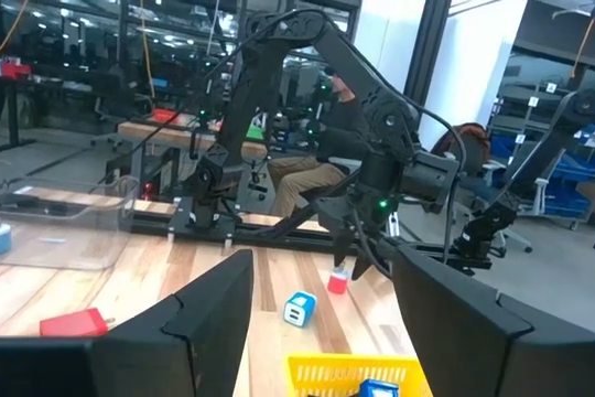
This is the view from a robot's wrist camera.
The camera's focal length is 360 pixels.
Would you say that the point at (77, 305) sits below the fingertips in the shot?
Yes.
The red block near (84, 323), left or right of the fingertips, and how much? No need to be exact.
Left: 24 centimetres.
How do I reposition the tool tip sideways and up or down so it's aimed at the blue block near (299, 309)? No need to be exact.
Left: 1 centimetre, down: 25 centimetres.
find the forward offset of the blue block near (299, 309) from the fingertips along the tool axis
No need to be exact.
Around 31 centimetres.
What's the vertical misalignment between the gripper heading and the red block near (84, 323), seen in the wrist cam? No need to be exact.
Down: 20 centimetres.
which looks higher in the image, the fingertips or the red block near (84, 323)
In the image, the fingertips appear higher than the red block near (84, 323).
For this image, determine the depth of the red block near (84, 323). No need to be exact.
Around 38 centimetres.
